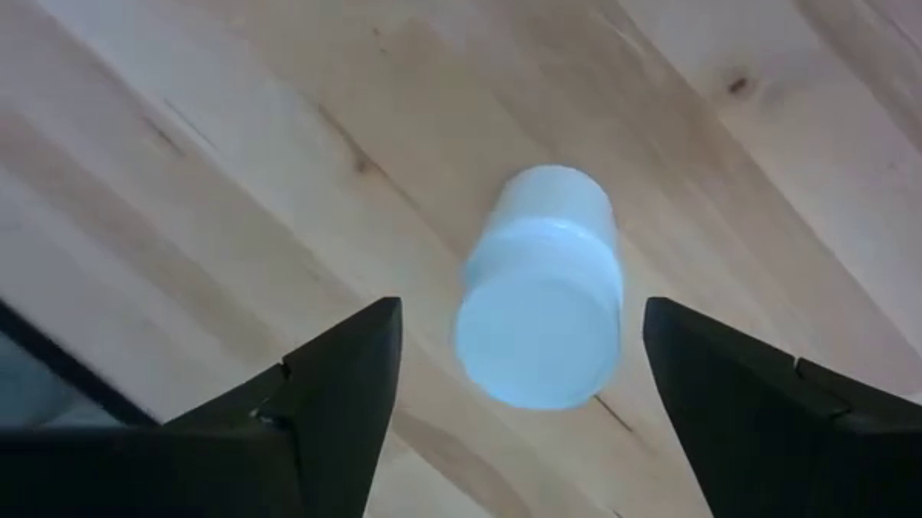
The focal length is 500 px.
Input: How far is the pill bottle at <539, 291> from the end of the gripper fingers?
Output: 0.6in.
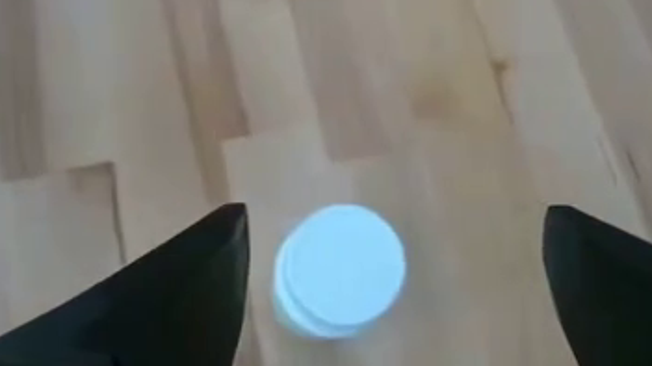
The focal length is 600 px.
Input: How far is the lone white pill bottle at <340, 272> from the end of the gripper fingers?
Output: 2.8in.
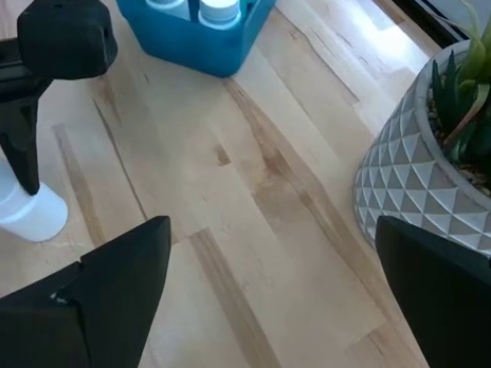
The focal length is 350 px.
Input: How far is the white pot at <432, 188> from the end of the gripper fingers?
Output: 4.5in.
